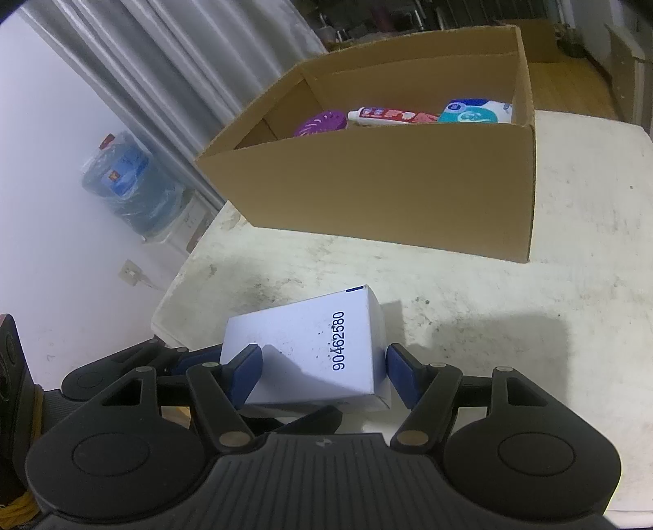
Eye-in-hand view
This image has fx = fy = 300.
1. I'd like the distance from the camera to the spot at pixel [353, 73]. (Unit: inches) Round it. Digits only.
12
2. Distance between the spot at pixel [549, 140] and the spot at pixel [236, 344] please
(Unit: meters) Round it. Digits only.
0.33
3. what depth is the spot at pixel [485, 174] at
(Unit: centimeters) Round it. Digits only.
15
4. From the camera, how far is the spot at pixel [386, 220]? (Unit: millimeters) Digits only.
227
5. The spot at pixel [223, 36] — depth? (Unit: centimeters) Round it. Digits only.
48
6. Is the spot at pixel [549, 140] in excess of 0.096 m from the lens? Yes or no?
yes
